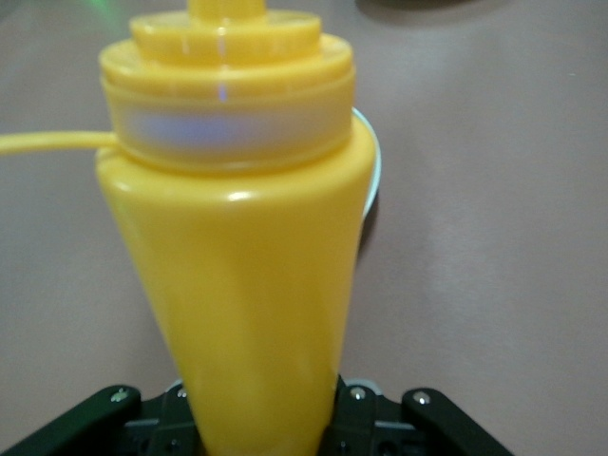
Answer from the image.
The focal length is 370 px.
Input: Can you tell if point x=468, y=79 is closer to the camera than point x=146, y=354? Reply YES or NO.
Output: NO
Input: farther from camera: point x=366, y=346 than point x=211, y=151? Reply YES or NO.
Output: YES
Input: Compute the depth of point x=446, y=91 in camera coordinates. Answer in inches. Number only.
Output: 12.3
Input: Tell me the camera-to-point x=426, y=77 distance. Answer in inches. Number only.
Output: 12.9
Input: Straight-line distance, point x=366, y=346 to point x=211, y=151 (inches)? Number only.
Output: 6.5
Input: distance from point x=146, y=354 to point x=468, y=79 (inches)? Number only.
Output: 13.3
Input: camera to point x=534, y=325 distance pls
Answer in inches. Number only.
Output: 7.9
